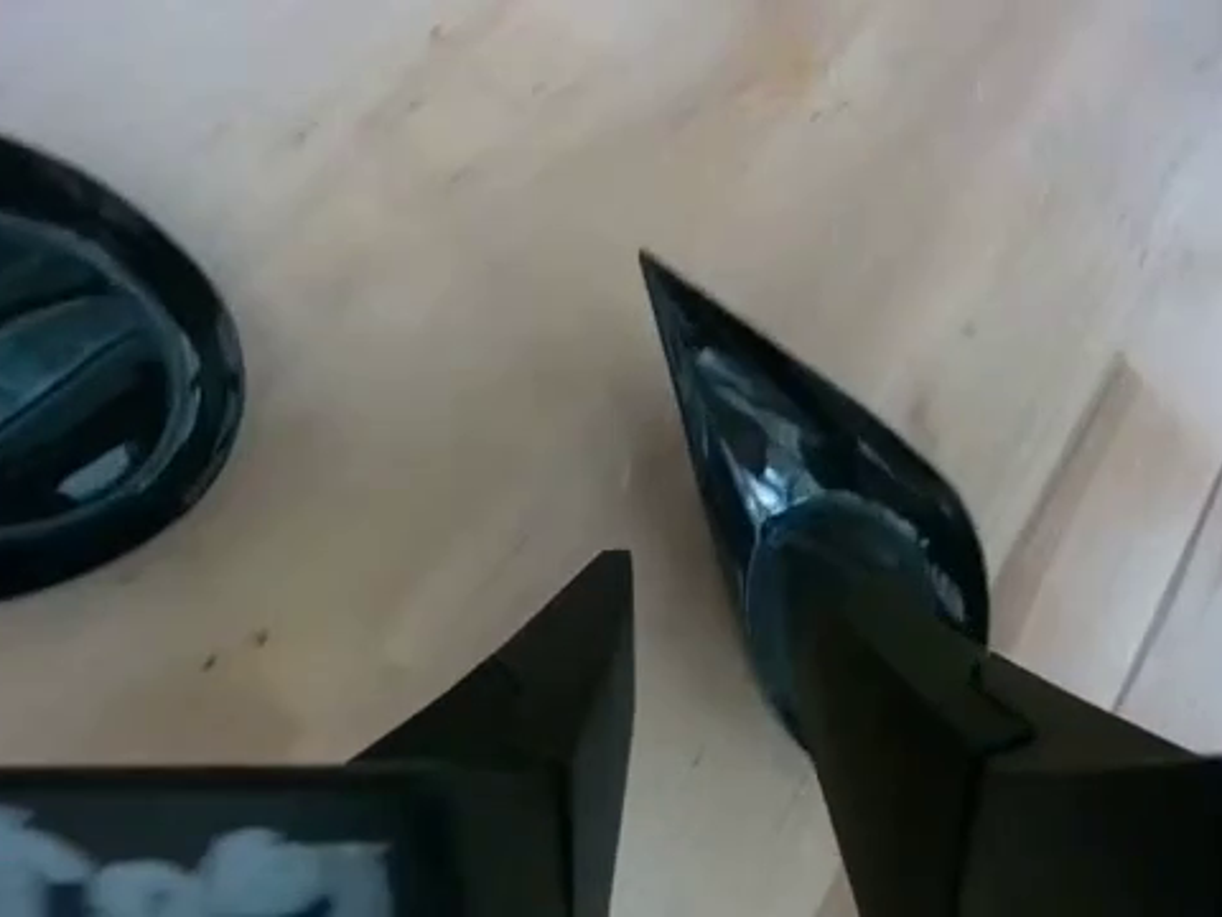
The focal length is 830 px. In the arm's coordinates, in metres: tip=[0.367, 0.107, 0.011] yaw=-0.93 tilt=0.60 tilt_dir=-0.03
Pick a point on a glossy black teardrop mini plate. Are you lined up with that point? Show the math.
Glossy black teardrop mini plate: pixel (39, 352)
Going straight down, the gripper lands at: (714, 592)
Error right in the picture: about -0.080 m
Error up in the picture: about 0.028 m
Picture right, in the arm's axes = (cos(yaw), sin(yaw)) = (cos(-0.93), sin(-0.93)) = (0.598, -0.802)
Picture up, in the arm's axes = (-sin(yaw), cos(yaw)) = (0.802, 0.598)
Move = error right * picture right + error up * picture up = -0.080 * (0.598, -0.802) + 0.028 * (0.802, 0.598) = (-0.025, 0.081) m
Target = tip + move = (0.367, 0.107) + (-0.025, 0.081) = (0.342, 0.188) m
Distance to move = sqrt((-0.025)^2 + 0.081^2) = 0.085 m
Lined up (within 0.02 m)? 0.085 >= 0.02, so no
